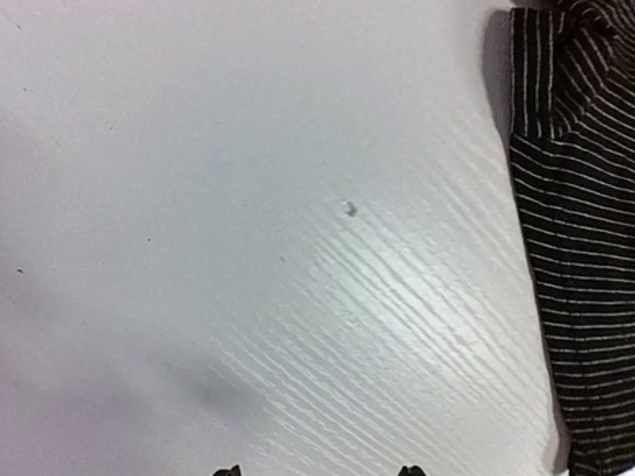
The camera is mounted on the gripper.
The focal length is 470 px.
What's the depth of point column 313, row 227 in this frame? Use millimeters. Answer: ~142 mm
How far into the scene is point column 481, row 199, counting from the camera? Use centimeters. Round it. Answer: ~16 cm
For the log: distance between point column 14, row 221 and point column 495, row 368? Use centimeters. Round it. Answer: ~17 cm
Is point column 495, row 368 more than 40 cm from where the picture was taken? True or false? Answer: False
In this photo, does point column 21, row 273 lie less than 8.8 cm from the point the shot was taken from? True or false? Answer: False
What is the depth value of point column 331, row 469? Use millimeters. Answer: ~143 mm
